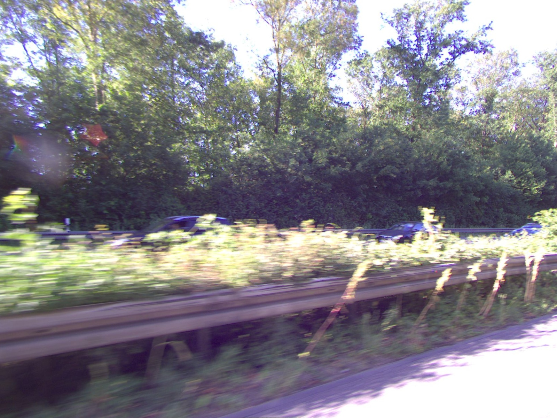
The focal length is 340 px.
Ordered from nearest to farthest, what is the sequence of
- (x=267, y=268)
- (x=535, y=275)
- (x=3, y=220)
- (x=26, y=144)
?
1. (x=267, y=268)
2. (x=535, y=275)
3. (x=3, y=220)
4. (x=26, y=144)

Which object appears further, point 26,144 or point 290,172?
point 290,172

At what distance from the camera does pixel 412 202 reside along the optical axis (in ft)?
103

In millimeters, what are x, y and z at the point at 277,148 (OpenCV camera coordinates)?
(-52, -4203, 24723)

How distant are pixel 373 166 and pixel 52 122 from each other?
22492 mm

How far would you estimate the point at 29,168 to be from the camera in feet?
59.1

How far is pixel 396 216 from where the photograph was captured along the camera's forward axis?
29.7 m

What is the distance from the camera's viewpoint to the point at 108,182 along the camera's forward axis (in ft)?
61.0

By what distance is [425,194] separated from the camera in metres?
31.2

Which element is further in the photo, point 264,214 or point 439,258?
point 264,214

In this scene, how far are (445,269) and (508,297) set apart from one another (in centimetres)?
168

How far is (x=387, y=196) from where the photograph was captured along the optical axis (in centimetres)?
2966

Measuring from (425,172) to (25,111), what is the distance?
97.7 ft

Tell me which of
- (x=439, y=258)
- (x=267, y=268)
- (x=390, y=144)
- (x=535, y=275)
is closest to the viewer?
(x=267, y=268)

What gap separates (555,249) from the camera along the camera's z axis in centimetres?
795

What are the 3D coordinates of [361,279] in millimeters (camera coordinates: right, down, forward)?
(885, 716, 3644)

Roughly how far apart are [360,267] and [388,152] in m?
27.4

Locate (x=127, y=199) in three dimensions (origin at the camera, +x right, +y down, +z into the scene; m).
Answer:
(-8.45, -0.48, 19.02)

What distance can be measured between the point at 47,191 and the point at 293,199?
14.9 metres

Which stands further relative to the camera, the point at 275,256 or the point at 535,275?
the point at 535,275

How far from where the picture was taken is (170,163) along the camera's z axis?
65.4 feet

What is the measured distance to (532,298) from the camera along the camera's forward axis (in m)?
5.77

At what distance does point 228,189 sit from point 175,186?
5.06 metres
